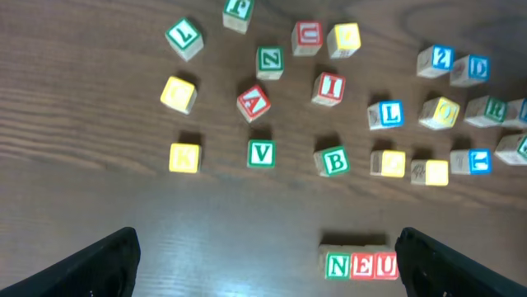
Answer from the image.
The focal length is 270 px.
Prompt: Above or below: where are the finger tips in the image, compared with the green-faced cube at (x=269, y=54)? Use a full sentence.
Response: In the image, the finger tips are below the green-faced cube at (x=269, y=54).

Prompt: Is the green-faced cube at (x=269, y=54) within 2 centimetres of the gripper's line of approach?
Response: no

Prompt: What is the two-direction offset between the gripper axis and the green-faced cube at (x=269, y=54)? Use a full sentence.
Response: Aligning the claw with the green-faced cube at (x=269, y=54) in the end effector's frame takes 0.5 centimetres right and 3.4 centimetres up.

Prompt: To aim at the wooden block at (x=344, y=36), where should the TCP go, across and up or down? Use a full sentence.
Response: Getting the TCP in line with the wooden block at (x=344, y=36) takes 9.7 centimetres right and 5.2 centimetres up.

